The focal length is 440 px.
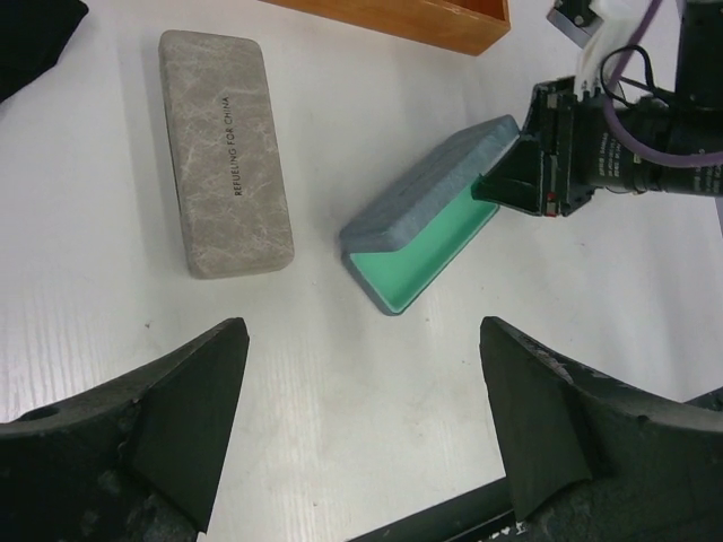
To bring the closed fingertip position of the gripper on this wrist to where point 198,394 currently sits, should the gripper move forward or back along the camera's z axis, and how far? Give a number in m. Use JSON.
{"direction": "back", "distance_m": 0.045}

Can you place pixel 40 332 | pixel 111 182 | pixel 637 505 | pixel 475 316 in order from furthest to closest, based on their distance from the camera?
pixel 475 316, pixel 111 182, pixel 40 332, pixel 637 505

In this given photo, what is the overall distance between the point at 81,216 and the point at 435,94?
1.021ft

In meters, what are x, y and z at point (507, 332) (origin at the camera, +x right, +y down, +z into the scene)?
(0.039, 0.017, 0.122)

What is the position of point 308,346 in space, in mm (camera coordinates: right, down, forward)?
(-44, 56, 325)

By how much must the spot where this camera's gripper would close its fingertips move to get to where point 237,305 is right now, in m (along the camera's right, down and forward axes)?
(-0.088, 0.005, 0.156)

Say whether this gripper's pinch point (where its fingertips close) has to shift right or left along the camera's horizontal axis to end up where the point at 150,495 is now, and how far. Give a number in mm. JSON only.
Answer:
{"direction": "left", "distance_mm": 38}

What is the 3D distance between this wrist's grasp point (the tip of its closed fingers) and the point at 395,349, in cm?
21.6

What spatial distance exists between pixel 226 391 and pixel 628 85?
0.635m

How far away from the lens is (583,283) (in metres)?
0.478

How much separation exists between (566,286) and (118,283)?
413 mm

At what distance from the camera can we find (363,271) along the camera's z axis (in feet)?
1.114

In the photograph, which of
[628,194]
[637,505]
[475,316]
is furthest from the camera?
[628,194]

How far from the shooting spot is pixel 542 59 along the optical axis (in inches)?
19.63

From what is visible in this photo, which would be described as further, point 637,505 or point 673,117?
point 673,117

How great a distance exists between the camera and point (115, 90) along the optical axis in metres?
0.287

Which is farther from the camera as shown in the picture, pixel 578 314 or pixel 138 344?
pixel 578 314

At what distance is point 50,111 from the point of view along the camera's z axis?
0.880 ft

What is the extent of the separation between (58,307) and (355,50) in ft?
0.984

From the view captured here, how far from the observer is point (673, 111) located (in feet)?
0.889

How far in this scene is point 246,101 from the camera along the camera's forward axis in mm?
293

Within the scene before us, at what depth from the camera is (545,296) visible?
448mm

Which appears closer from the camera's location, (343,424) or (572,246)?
(343,424)

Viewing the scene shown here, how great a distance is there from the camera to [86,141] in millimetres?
275

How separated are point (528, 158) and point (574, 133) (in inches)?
1.68

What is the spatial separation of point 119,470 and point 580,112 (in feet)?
1.085

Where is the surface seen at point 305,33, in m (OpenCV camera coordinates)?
(-0.052, -0.195, 0.359)
